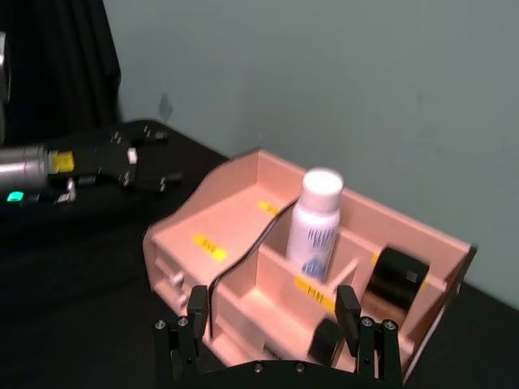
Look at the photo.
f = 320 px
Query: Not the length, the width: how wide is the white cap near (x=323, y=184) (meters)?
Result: 0.032 m
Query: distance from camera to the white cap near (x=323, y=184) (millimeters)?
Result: 271 mm
